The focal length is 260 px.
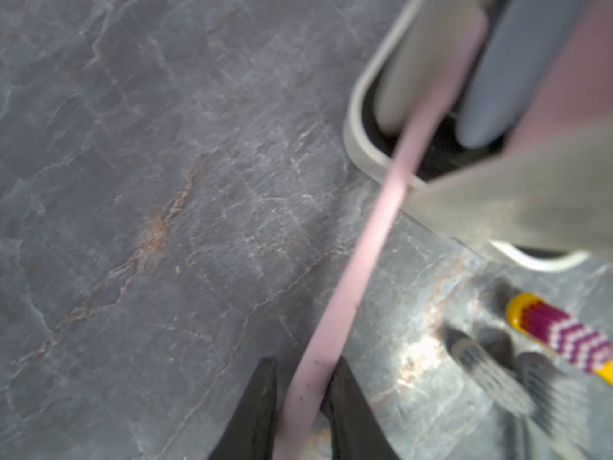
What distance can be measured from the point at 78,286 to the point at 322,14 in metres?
0.141

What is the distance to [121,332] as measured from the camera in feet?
0.344

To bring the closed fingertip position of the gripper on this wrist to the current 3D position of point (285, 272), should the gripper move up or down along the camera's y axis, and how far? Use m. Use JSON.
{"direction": "up", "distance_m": 0.034}

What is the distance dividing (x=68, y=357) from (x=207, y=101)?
0.117 m

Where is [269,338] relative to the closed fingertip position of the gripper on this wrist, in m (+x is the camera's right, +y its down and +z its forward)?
(-0.011, -0.010, 0.005)

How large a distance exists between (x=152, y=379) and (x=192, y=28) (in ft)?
0.435

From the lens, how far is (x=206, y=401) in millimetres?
104

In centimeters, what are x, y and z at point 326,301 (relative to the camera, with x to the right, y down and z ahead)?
(0.8, 2.5, 9.9)

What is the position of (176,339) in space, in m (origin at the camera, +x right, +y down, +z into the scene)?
(-0.053, 0.042, 0.103)

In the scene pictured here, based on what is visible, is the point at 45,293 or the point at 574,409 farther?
the point at 45,293

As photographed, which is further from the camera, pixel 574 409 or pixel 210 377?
pixel 210 377

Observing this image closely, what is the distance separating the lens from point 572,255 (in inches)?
3.46

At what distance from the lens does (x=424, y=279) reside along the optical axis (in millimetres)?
97

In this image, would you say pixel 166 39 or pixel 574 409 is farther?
pixel 166 39

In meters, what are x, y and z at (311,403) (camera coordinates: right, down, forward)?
(0.001, 0.047, 0.076)

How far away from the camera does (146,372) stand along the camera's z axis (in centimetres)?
10.5

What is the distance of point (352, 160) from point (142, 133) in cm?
8.4

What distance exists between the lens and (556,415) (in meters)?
0.078

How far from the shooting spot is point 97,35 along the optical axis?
0.100m

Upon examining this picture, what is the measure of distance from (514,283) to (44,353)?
19.0 centimetres

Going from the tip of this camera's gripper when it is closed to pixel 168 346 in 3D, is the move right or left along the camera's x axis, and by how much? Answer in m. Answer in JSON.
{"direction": "left", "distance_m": 0.053}

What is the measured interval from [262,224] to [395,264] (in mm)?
52

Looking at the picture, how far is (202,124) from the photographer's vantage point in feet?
0.325

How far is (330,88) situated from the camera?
96mm

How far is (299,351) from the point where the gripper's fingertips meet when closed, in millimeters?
7
